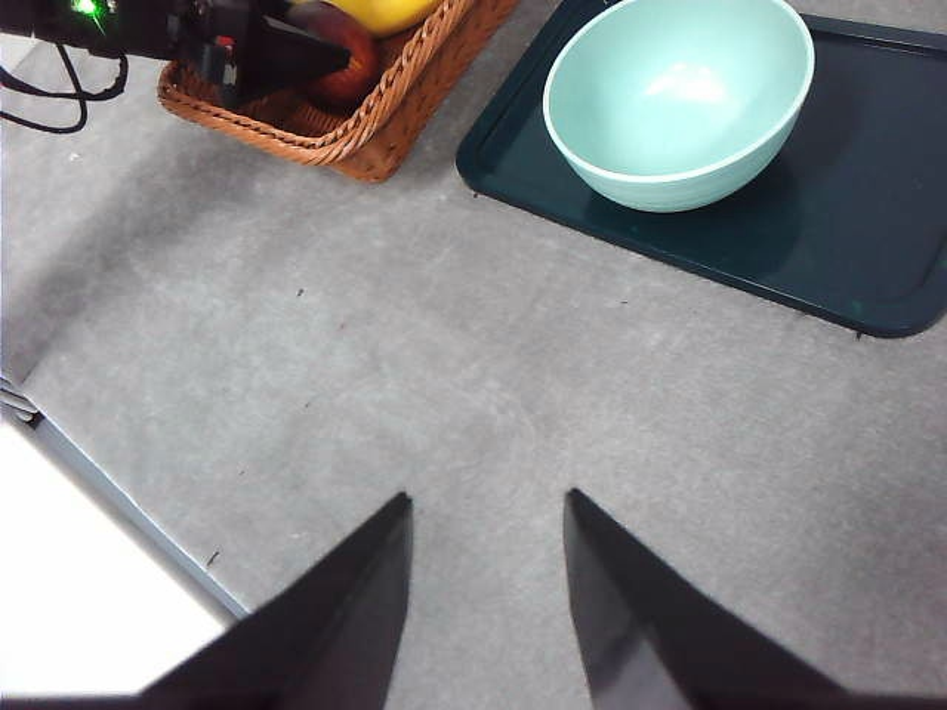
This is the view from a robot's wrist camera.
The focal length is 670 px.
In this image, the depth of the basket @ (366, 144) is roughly 15.1 inches.
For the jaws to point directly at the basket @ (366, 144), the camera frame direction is up.
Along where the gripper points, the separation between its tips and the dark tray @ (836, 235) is 8.0 inches.
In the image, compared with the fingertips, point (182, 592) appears lower.
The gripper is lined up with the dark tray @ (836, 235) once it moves 6.4 inches to the right and 0.4 inches up.
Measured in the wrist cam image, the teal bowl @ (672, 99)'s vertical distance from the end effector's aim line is 2.7 inches up.
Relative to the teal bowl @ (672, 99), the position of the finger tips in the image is lower.
